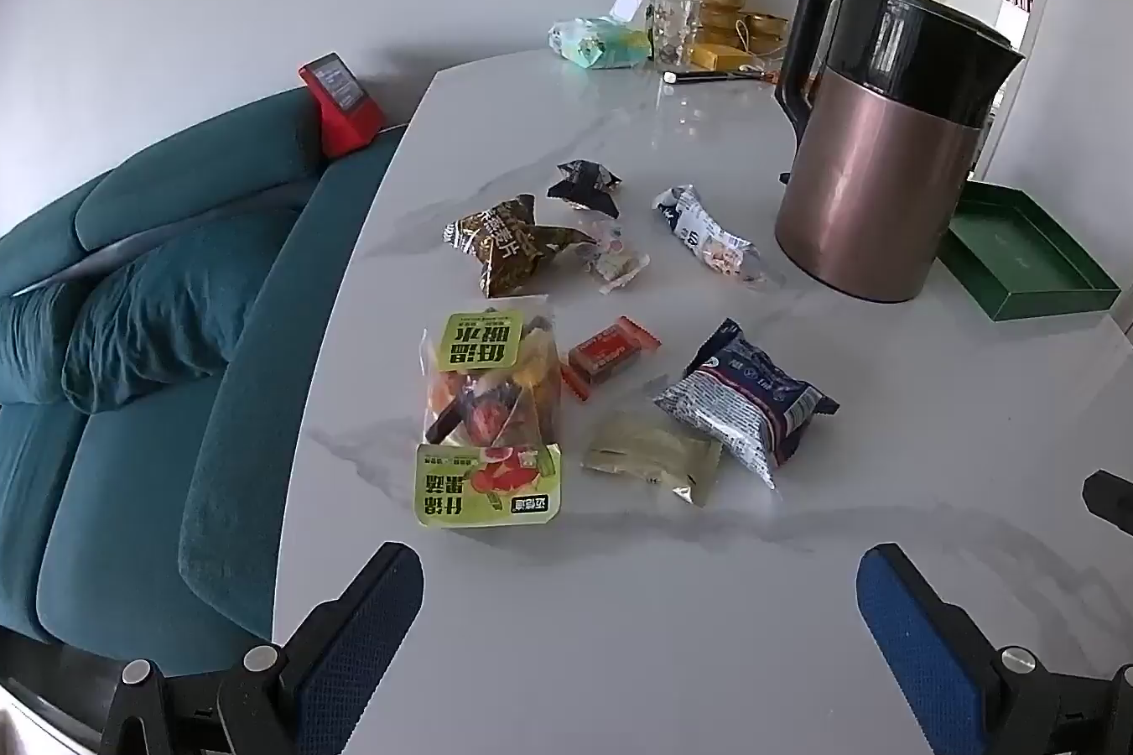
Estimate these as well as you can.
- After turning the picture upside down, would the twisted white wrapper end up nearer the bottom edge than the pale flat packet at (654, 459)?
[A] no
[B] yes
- [B] yes
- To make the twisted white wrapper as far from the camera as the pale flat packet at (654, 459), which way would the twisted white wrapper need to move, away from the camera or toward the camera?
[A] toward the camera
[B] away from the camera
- [A] toward the camera
